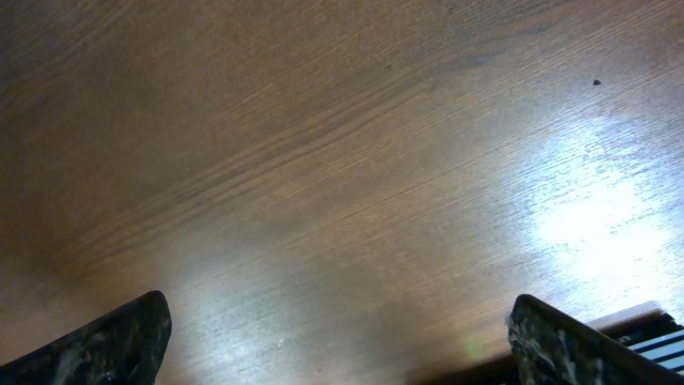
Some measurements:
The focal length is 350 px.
<question>Work out how far pixel (497,123) is from pixel (157,310).
A) 47.9 cm
B) 78.5 cm
C) 17.8 cm
D) 29.2 cm</question>
<answer>D</answer>
<question>Work out how far pixel (243,325) is from pixel (425,126).
A) 88.6 cm
B) 51.2 cm
C) 17.1 cm
D) 29.6 cm</question>
<answer>D</answer>
<question>Work out how far pixel (363,144) is from pixel (570,322).
A) 24.9 cm
B) 44.3 cm</question>
<answer>A</answer>
<question>Say the depth of pixel (157,310).
A) 9.0 cm
B) 13.4 cm</question>
<answer>A</answer>
<question>camera to pixel (570,322) distance pls
A) 12.6 cm
B) 7.5 cm</question>
<answer>B</answer>
